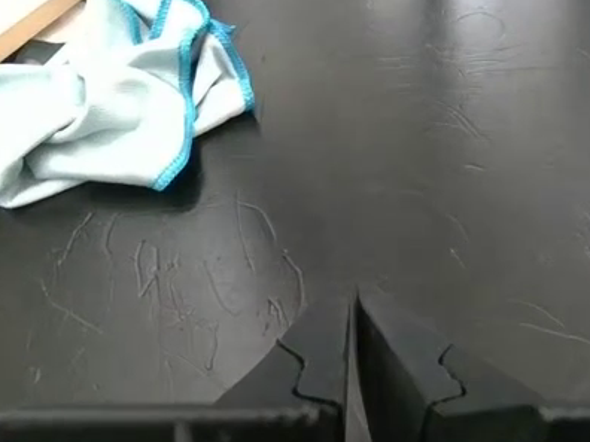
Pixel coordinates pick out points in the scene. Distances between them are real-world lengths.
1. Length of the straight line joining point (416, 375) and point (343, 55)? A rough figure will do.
25 cm
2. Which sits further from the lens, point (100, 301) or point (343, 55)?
point (343, 55)
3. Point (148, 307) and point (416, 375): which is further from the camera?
point (148, 307)
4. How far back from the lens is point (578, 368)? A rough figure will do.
15 cm
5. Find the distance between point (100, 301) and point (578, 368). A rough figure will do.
17 cm
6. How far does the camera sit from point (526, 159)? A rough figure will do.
21 cm
